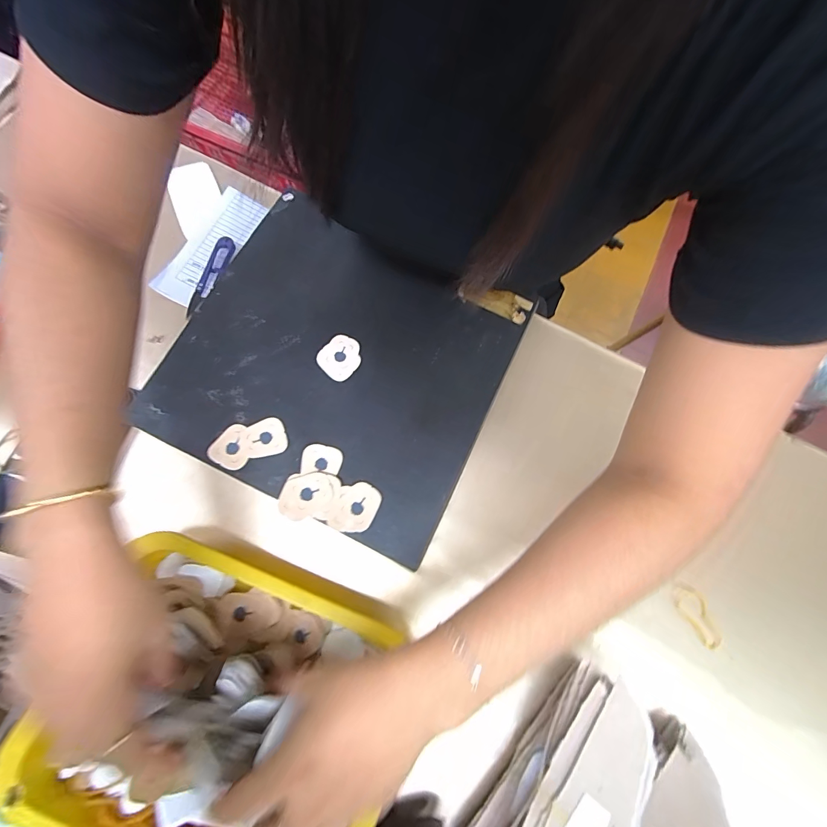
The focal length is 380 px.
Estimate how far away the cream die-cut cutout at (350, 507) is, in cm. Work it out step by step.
Edges: (366, 482), (341, 532)
Physical span parallel to the image plane ≈ 4.9 cm
Span in pixels = √((366 − 341)² + (532 − 482)²) = 56 px
Depth = focal length × physical span / span in pixels = 380 × 4.9 / 56 = 33.3 cm
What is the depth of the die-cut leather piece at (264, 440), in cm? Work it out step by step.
Edges: (247, 437), (287, 437)
Physical span parallel to the image plane ≈ 3.6 cm
Span in pixels = 287 − 247 = 40 px
Depth = focal length × physical span / span in pixels = 380 × 3.6 / 40 = 34.2 cm
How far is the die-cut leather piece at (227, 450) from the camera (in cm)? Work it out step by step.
Edges: (232, 424), (232, 471)
Physical span parallel to the image plane ≈ 4.2 cm
Span in pixels = 471 − 424 = 47 px
Depth = focal length × physical span / span in pixels = 380 × 4.2 / 47 = 34.0 cm
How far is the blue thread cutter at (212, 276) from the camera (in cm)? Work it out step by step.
Edges: (229, 237), (189, 317)
Physical span parallel to the image plane ≈ 9.7 cm
Span in pixels = √((229 − 189)² + (317 − 237)²) = 89 px
Depth = focal length × physical span / span in pixels = 380 × 9.7 / 89 = 41.4 cm
